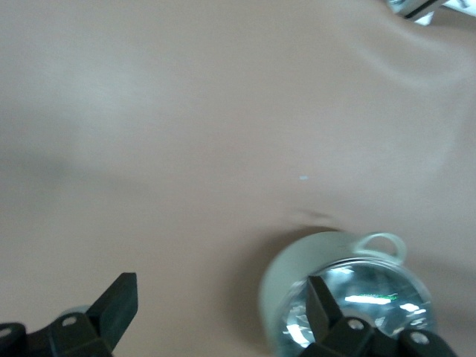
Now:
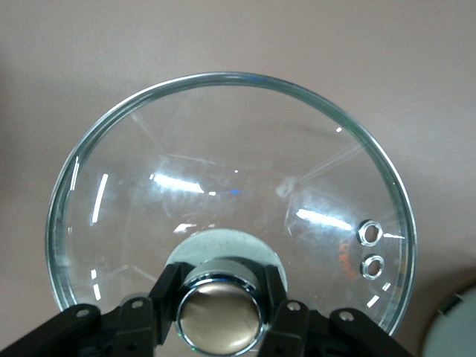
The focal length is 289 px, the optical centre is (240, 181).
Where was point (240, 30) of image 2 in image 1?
[118, 63]
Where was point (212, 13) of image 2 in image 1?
[98, 51]
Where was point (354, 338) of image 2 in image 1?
on the gripper
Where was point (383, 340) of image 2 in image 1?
on the gripper
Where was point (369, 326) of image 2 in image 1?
on the gripper
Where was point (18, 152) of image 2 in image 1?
out of view
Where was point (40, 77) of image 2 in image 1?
out of view
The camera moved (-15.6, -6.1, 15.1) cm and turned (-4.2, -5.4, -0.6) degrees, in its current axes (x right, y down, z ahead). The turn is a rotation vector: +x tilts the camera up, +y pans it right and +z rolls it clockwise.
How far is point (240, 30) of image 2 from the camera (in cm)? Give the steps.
Same point in image 1: (118, 63)
Lens distortion: small
With the camera's turn undone = (118, 63) rotated by (4.2, 5.4, 0.6) degrees = (147, 41)
Shift in x = 147 - 240 = -93 px
Pixels from centre = 147 - 240 = -93 px
Depth = (focal length * move right - pixels from centre * move ahead) / shift = (289 * (-15.6) - (-93) * 15.1) / (-93) = (-4508.4 - (-1404.3)) / (-93) = -3104.1 / (-93) = 33.4 cm
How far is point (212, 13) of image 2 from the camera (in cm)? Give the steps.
Same point in image 1: (98, 51)
Lens distortion: small
With the camera's turn undone = (98, 51) rotated by (4.2, 5.4, 0.6) degrees = (127, 29)
Shift in x = 127 - 212 = -85 px
Pixels from centre = 127 - 240 = -113 px
Depth = (focal length * move right - pixels from centre * move ahead) / shift = (289 * (-15.6) - (-113) * 15.1) / (-85) = (-4508.4 - (-1706.3)) / (-85) = -2802.1 / (-85) = 33.0 cm
